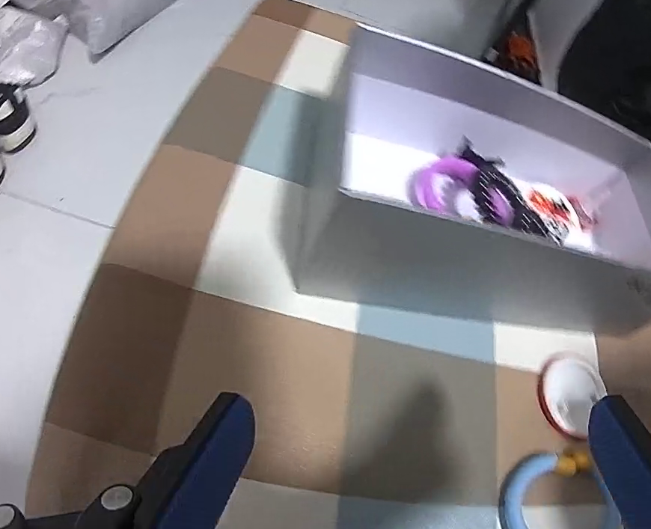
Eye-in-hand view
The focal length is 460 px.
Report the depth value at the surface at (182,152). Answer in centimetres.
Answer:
The camera is 19.7 cm from the surface at (182,152).
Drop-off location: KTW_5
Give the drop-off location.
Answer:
KTW_5
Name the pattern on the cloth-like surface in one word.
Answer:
Checkered
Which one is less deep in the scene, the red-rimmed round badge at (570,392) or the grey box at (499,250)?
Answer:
That's the grey box.
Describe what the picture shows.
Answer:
A gripper with blue-padded fingers is over a checkered surface, near an open grey box holding a purple ring and other small items, with a round red-rimmed object and a light blue ring outside it.
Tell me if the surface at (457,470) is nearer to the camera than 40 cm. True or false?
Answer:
true
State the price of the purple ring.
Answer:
Can't tell from the photo.
